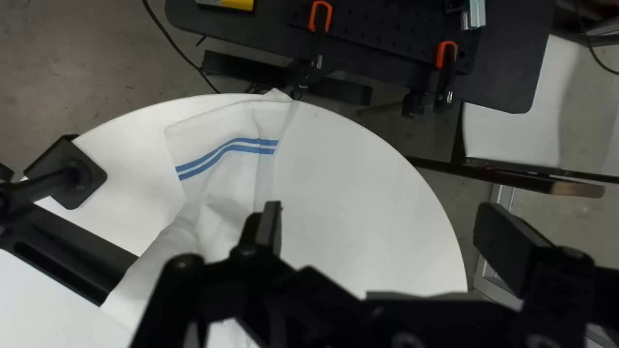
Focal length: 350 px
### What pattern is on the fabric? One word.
stripes

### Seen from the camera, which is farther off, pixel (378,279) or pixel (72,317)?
pixel (378,279)

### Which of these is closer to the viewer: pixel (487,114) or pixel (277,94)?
pixel (277,94)

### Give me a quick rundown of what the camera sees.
A white cloth with blue stripes lies on a round white tabletop, partly hanging toward the lower left. A dark table with orange-and-black clamps on its edge is at the top, over a grey floor. Black gripper parts fill the bottom of the view.

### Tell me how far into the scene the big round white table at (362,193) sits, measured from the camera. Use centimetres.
63.4

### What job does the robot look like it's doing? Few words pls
probably handling or folding a cloth

